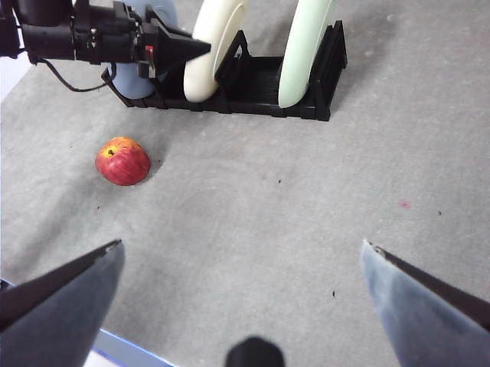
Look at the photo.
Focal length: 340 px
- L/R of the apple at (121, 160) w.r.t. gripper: left
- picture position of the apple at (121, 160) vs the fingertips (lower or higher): higher
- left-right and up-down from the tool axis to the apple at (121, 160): 190 mm left, 83 mm down
